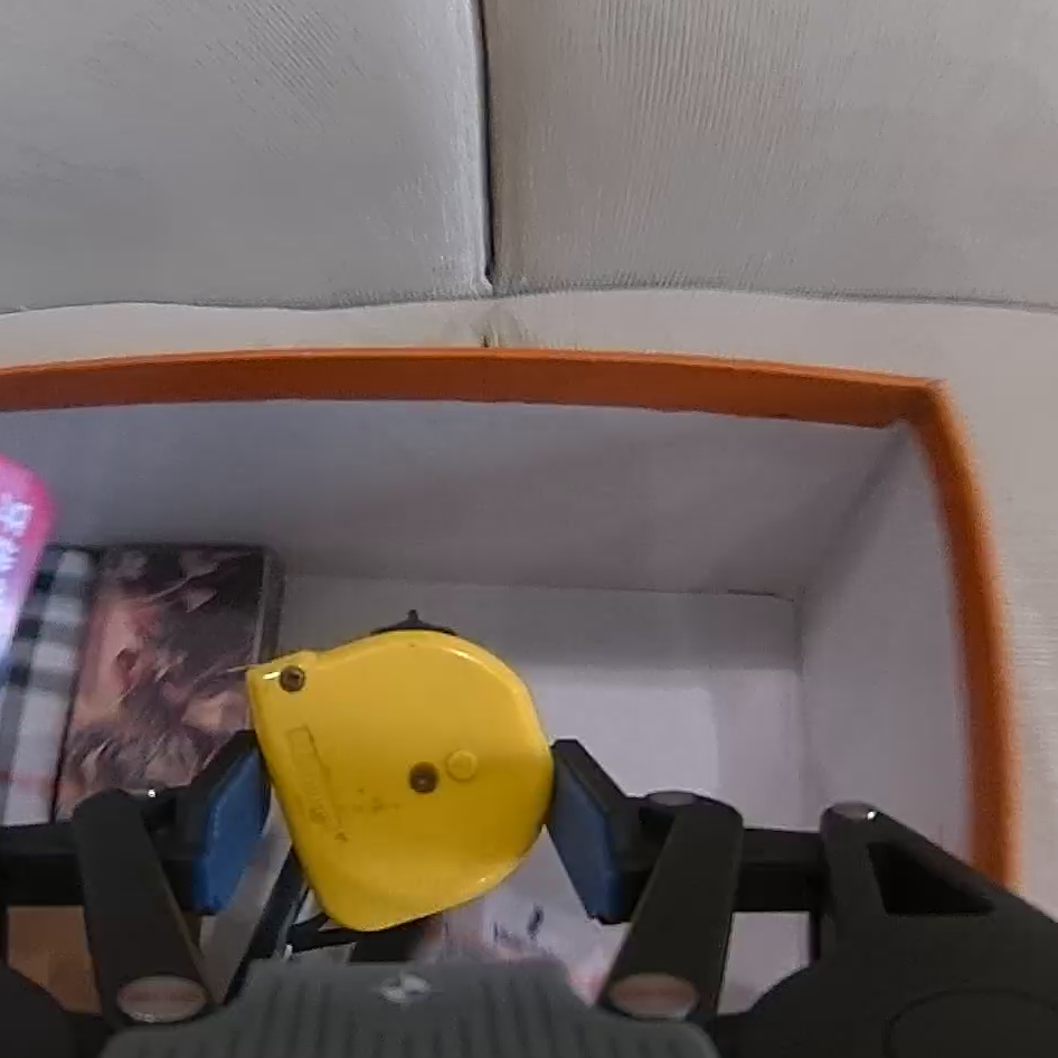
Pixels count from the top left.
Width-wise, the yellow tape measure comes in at 0.04 m.
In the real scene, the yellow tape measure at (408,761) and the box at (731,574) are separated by 0.16 m, point to point.
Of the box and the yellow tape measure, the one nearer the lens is the yellow tape measure.
